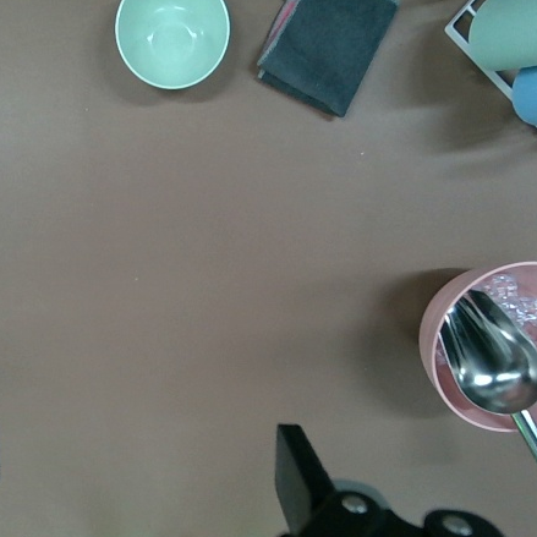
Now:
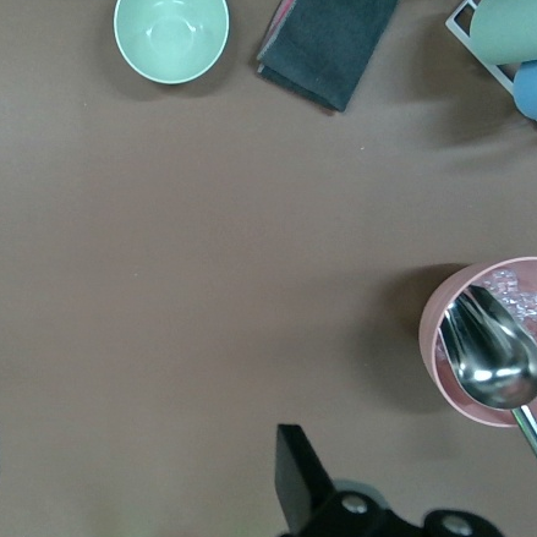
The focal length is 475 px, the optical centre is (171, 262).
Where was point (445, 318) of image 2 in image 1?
[445, 323]
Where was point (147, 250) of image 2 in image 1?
[148, 254]
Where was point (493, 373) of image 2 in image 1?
[493, 378]
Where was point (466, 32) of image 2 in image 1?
[465, 38]
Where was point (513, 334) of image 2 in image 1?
[513, 339]
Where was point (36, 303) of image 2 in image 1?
[36, 307]
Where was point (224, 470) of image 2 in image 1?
[224, 474]
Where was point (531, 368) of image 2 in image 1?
[531, 373]
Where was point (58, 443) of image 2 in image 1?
[58, 447]
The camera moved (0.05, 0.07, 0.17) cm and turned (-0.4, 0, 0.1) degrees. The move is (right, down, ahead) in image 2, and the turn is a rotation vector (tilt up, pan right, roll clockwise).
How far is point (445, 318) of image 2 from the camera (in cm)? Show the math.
Same point in image 1: (445, 323)
Lens distortion: small
With the camera's turn undone = (445, 323) rotated by (0.4, 0, -0.1) degrees = (445, 319)
Disparity in y = 319 − 318 = 1 px, too small to triangulate
Depth ≈ 55.6 cm
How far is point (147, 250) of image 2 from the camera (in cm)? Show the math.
Same point in image 1: (148, 254)
Lens distortion: small
With the camera's turn undone = (148, 254) rotated by (0.4, 0, -0.1) degrees = (148, 251)
Disparity in x = 148 − 147 = 1 px, too small to triangulate
Depth ≈ 59.1 cm
